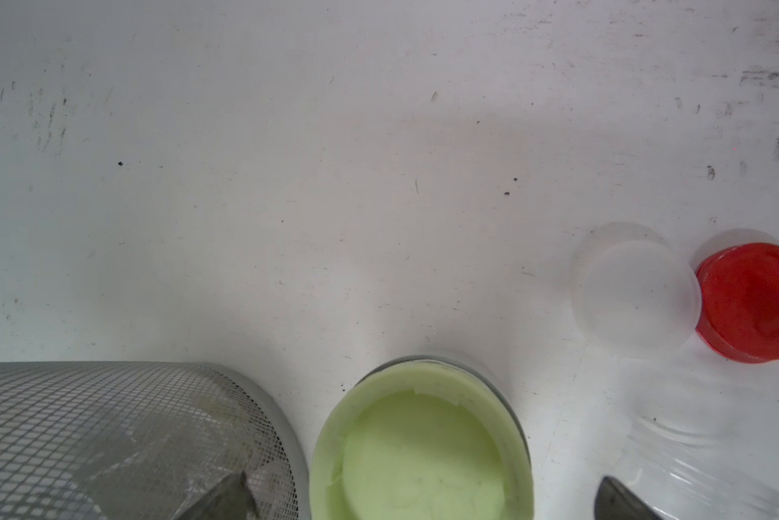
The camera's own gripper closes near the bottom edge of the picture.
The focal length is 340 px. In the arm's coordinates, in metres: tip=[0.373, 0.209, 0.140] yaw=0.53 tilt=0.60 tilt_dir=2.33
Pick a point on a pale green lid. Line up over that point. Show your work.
Pale green lid: at (420, 484)
Where the gripper would land: (432, 462)
Error right in the image ~ -0.005 m
Error up in the image ~ -0.009 m
Image right, in the arm's axes = (cos(yaw), sin(yaw)) = (cos(0.53), sin(0.53)) = (0.863, 0.506)
Image up, in the arm's axes = (-sin(yaw), cos(yaw)) = (-0.506, 0.863)
Move = error right * image right + error up * image up = -0.005 * (0.863, 0.506) + (-0.009) * (-0.506, 0.863) = (0.000, -0.010) m
Goal = tip + move = (0.373, 0.209) + (0.000, -0.010) = (0.373, 0.199) m
Length of the move = sqrt(0.000**2 + (-0.010)**2) = 0.010 m
Lined up already (within 0.02 m)? 0.010 < 0.02, so yes
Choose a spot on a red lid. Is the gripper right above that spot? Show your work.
Red lid: at (759, 303)
Where the gripper would land: (432, 462)
Error right in the image ~ 0.176 m
Error up in the image ~ 0.061 m
Image right, in the arm's axes = (cos(yaw), sin(yaw)) = (cos(0.53), sin(0.53)) = (0.863, 0.506)
Image up, in the arm's axes = (-sin(yaw), cos(yaw)) = (-0.506, 0.863)
Move = error right * image right + error up * image up = 0.176 * (0.863, 0.506) + 0.061 * (-0.506, 0.863) = (0.121, 0.142) m
Goal = tip + move = (0.373, 0.209) + (0.121, 0.142) = (0.494, 0.351) m
Length of the move = sqrt(0.121**2 + 0.142**2) = 0.187 m
Lined up (within 0.02 m)? 0.187 >= 0.02, so no
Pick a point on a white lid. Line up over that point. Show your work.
White lid: at (636, 292)
Where the gripper would land: (432, 462)
Error right in the image ~ 0.115 m
Error up in the image ~ 0.069 m
Image right, in the arm's axes = (cos(yaw), sin(yaw)) = (cos(0.53), sin(0.53)) = (0.863, 0.506)
Image up, in the arm's axes = (-sin(yaw), cos(yaw)) = (-0.506, 0.863)
Move = error right * image right + error up * image up = 0.115 * (0.863, 0.506) + 0.069 * (-0.506, 0.863) = (0.064, 0.118) m
Goal = tip + move = (0.373, 0.209) + (0.064, 0.118) = (0.437, 0.327) m
Length of the move = sqrt(0.064**2 + 0.118**2) = 0.134 m
Lined up already (within 0.02 m)? 0.134 >= 0.02, so no
